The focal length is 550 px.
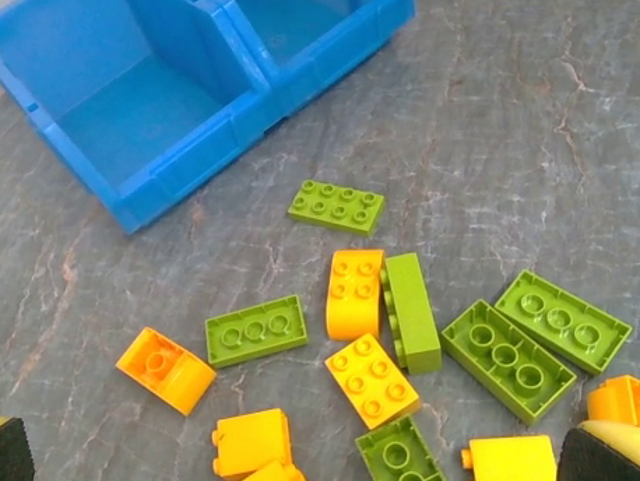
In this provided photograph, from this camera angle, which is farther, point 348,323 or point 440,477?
point 348,323

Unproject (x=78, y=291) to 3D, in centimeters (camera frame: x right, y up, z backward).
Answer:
(-18.6, -3.9, -41.1)

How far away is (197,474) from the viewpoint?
31.5 cm

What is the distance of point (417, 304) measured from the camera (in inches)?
12.37

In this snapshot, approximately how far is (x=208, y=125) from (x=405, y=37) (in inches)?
8.37

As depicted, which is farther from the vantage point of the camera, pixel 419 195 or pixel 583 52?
pixel 583 52

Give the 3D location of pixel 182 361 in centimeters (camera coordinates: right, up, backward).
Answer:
(-8.5, -7.4, -33.3)

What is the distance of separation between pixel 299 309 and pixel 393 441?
0.317 ft

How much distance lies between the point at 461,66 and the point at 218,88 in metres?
0.208

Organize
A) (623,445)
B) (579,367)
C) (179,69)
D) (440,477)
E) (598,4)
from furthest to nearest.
(179,69) → (598,4) → (579,367) → (440,477) → (623,445)

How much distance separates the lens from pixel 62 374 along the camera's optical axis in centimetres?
37.2

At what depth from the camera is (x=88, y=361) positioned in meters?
0.373

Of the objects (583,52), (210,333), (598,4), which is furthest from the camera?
(598,4)

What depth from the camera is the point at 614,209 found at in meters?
0.360

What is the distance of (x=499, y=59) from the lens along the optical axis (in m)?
0.460

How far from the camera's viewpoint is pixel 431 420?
30.7cm

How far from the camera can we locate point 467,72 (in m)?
0.460

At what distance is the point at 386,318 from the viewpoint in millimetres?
347

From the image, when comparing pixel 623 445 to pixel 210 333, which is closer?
pixel 623 445

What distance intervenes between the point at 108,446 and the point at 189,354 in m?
0.079

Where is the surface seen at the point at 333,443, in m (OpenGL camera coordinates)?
(0.007, -0.115, -0.310)

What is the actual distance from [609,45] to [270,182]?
28.8cm

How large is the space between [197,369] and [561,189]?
266 millimetres
